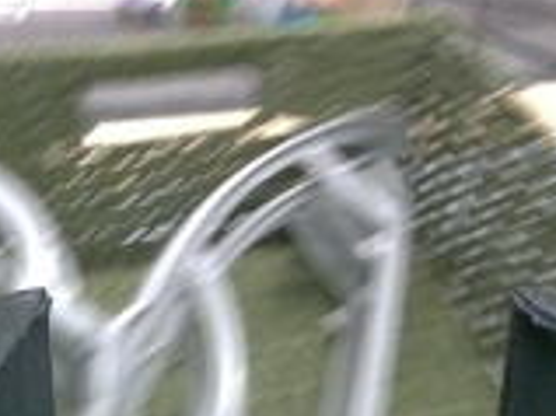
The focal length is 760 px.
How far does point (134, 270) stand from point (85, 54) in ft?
0.373

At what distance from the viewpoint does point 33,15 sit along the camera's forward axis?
2.049 m

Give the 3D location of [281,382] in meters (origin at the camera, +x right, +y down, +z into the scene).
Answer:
(0.001, 0.079, 0.337)

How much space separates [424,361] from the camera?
0.356 meters

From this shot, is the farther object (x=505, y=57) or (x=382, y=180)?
(x=505, y=57)

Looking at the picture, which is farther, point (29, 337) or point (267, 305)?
point (267, 305)

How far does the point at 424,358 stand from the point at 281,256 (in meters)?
0.092

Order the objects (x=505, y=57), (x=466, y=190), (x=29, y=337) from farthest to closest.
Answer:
(x=505, y=57) → (x=466, y=190) → (x=29, y=337)

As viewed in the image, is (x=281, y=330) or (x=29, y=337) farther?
(x=281, y=330)

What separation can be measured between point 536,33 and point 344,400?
2029 millimetres

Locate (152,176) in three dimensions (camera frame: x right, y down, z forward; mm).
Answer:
(-62, -15, 370)

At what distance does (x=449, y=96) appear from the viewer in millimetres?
367

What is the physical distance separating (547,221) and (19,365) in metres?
0.259

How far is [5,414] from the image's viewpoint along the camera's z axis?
80mm

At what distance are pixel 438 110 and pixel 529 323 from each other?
0.290 m

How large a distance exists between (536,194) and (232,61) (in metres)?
0.143

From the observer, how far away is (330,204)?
0.362 m

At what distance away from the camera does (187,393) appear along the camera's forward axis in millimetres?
320

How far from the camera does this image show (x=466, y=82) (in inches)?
13.92

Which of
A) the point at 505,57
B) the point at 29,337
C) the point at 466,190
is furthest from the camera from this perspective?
the point at 505,57

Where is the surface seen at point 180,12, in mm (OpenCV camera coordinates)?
(-265, -518, 2070)

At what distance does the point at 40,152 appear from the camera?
343 mm

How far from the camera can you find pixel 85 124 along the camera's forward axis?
0.343 m
